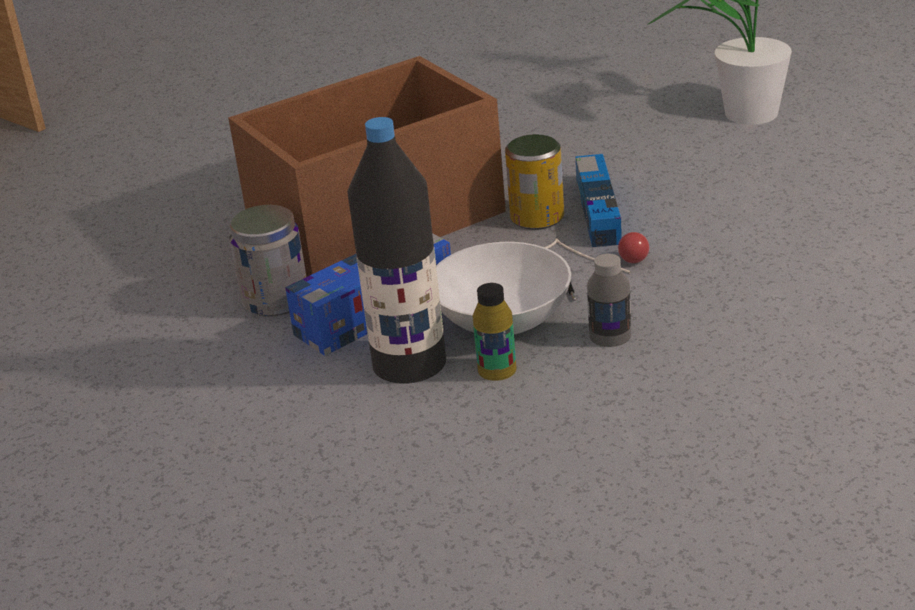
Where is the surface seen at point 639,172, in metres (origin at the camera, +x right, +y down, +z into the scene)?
(0.259, -0.189, 2.086)

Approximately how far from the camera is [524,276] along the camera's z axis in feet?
6.001

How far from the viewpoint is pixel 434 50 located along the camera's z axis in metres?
2.537

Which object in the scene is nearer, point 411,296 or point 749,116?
point 411,296

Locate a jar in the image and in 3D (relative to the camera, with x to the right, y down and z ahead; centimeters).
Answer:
(266, 257), at (-23.4, -5.8, 179.1)

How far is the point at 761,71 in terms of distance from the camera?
6.963 ft

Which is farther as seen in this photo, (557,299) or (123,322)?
(123,322)

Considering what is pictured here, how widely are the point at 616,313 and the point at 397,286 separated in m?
0.263

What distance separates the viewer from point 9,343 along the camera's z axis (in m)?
1.843

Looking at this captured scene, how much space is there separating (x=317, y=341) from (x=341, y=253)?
7.22 inches

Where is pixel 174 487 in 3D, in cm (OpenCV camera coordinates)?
(-30.3, 19.6, 156.6)

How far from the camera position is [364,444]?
1.601 metres

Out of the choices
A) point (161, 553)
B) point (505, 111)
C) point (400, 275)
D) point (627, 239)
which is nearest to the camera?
point (161, 553)

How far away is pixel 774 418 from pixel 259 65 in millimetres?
1307

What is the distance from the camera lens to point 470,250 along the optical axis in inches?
72.02

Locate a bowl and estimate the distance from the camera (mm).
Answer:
[510,268], 1836 mm

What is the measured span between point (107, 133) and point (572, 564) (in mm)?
1278

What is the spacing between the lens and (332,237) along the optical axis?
188.2 cm

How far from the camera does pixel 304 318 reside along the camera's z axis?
5.761 ft
